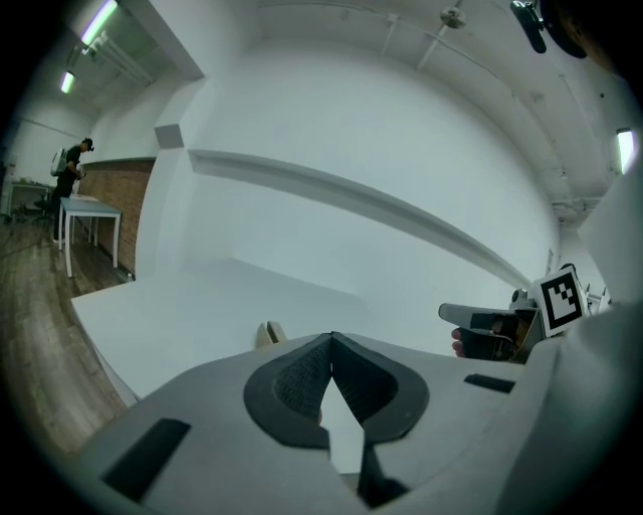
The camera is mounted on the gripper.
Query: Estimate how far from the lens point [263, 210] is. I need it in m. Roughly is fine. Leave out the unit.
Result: 1.05
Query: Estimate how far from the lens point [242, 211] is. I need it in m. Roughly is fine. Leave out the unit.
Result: 1.05
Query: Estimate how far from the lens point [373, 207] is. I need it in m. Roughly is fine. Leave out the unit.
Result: 1.06
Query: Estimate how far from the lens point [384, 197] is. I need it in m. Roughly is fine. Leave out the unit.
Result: 0.98
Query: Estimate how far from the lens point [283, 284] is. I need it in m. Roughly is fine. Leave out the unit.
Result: 0.92
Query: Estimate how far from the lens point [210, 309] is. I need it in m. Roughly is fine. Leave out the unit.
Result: 0.44
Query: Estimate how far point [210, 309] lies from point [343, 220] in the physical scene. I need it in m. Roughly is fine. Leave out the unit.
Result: 0.93
